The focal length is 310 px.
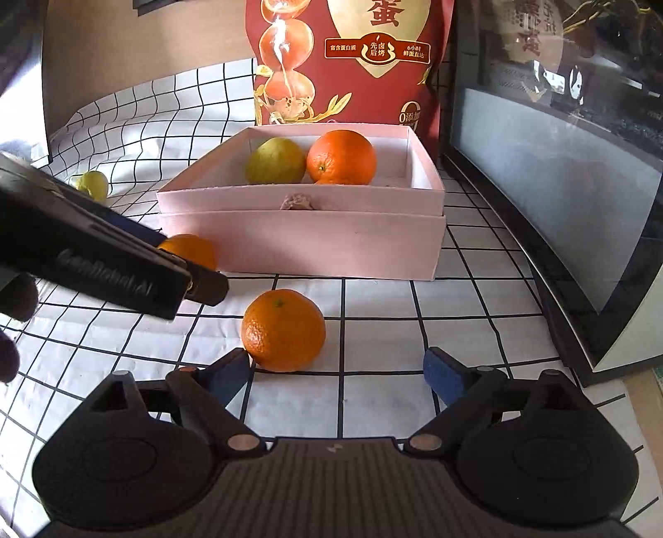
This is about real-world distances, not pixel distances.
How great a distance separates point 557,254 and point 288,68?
339 millimetres

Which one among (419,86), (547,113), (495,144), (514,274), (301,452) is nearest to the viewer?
(301,452)

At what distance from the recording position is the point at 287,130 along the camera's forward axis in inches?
12.91

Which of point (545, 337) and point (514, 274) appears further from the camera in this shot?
point (514, 274)

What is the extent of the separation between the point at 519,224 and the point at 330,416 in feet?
0.63

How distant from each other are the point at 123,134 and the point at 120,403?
51.3 centimetres

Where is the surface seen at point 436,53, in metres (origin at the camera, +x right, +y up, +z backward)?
(0.114, 0.250, -0.262)

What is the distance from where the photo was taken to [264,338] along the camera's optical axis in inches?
5.15

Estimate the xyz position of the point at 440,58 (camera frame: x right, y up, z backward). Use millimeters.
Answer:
(119, 247, -267)

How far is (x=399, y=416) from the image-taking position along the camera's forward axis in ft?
0.44

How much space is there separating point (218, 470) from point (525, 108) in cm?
27.7

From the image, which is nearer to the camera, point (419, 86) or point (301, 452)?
point (301, 452)

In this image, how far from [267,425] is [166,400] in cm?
6.9

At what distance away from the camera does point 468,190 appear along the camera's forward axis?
330 millimetres

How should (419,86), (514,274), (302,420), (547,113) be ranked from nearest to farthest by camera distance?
(302,420), (547,113), (514,274), (419,86)

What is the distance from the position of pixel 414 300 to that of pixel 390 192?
0.07m

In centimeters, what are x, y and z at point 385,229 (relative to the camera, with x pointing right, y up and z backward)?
(3.1, 3.0, -18.5)

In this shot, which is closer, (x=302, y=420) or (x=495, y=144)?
(x=302, y=420)

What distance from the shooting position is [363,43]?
0.870 feet

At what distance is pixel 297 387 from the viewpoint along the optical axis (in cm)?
14.8

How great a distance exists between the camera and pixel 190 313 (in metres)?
0.19

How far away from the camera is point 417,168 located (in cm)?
27.3

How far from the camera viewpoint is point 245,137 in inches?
12.68
